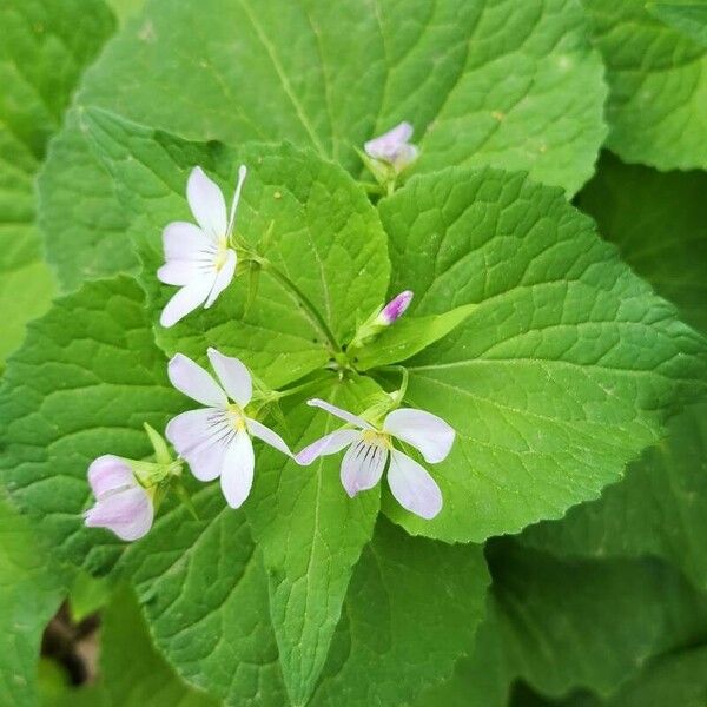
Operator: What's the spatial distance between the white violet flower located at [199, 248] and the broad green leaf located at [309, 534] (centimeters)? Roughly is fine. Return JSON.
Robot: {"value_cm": 4}
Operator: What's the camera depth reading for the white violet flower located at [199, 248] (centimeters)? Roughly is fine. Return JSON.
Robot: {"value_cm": 18}
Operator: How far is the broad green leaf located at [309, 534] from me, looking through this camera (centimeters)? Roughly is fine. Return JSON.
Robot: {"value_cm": 18}
